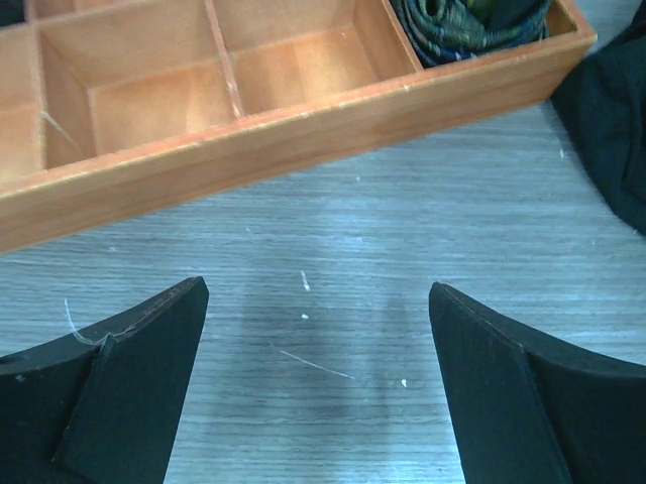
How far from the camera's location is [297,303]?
19.5 cm

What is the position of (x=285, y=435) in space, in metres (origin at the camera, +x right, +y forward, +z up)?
(-0.017, 0.176, -0.086)

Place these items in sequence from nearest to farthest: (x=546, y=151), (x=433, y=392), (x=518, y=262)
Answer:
(x=433, y=392) → (x=518, y=262) → (x=546, y=151)

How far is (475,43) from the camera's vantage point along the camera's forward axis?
7.18 inches

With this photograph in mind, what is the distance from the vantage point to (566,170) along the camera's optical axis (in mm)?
219

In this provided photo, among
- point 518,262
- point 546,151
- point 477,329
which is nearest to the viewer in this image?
point 477,329

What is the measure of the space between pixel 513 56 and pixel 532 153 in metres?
0.062

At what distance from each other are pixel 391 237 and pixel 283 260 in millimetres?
57

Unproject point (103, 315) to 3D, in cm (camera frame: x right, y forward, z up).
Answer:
(-10.7, 19.2, -3.5)

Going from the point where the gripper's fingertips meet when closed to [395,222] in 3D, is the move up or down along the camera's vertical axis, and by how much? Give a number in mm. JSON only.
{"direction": "up", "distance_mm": 28}

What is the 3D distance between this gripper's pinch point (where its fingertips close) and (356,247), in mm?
60

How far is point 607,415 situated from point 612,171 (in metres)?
0.195

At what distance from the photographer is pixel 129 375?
90 mm

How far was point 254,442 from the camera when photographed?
175mm

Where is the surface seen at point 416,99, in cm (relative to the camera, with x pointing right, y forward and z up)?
(4.5, 18.8, 6.9)

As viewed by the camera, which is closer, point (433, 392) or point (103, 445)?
point (103, 445)

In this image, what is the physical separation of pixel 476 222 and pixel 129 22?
0.679ft

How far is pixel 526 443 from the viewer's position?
0.260 ft

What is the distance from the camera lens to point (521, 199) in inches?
8.41

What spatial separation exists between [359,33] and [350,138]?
0.264 ft

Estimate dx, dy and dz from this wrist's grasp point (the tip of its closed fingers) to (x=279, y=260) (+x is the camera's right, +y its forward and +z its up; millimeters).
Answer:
(-20, 52, 9)

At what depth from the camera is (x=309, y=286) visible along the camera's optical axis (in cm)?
19.7

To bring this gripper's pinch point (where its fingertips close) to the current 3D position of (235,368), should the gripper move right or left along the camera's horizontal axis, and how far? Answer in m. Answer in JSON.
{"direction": "left", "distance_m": 0.039}

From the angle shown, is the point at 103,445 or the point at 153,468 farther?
the point at 153,468

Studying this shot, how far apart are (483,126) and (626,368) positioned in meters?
0.185

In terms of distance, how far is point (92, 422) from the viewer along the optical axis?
2.98 inches

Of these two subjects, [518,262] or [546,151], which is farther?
[546,151]
